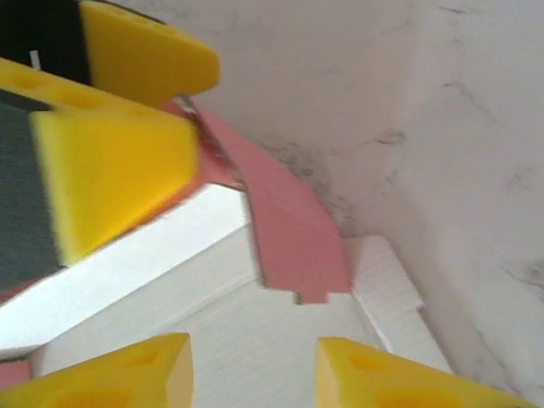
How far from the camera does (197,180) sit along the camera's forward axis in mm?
124

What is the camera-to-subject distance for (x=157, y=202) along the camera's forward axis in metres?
0.117

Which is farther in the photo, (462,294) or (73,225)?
(462,294)

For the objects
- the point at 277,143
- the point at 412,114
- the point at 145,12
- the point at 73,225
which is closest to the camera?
the point at 73,225

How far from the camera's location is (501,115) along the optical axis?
0.225 meters

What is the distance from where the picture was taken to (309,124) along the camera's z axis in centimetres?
25.8

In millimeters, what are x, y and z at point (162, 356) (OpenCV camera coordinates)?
(-18, 25, 81)

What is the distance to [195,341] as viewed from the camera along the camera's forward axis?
25.5cm

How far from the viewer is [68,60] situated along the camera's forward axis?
204mm

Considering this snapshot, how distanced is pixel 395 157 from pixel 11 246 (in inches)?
7.06

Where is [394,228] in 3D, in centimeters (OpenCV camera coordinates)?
(5.6, 1.1, 23.2)

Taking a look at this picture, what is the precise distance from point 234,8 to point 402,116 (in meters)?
0.125

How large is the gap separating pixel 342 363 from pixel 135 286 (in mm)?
208

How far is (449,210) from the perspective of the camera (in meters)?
0.225

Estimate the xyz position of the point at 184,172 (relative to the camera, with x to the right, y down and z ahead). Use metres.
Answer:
(-0.021, -0.008, 0.121)

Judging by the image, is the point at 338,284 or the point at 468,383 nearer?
the point at 468,383

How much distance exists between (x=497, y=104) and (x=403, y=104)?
42 mm

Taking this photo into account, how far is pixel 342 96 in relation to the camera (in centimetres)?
25.4

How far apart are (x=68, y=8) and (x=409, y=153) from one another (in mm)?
164

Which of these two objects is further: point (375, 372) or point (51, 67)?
point (51, 67)

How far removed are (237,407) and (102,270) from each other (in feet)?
0.304

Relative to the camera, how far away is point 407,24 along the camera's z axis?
0.250 meters

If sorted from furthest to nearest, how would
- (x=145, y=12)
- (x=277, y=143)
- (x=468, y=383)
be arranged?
(x=145, y=12) > (x=277, y=143) > (x=468, y=383)
